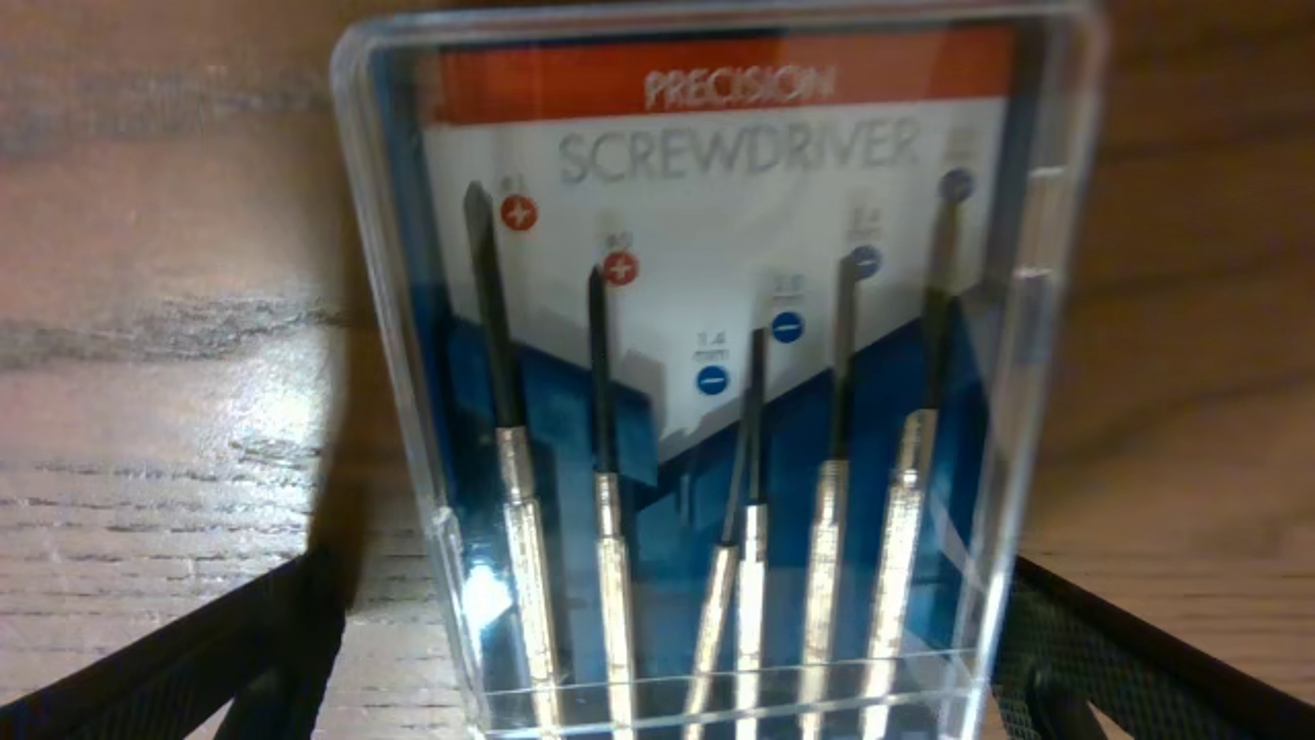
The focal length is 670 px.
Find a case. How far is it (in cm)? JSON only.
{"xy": [714, 204], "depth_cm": 7.4}
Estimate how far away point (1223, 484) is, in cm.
9.9
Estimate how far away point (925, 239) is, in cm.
7.7
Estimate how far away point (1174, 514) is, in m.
0.101
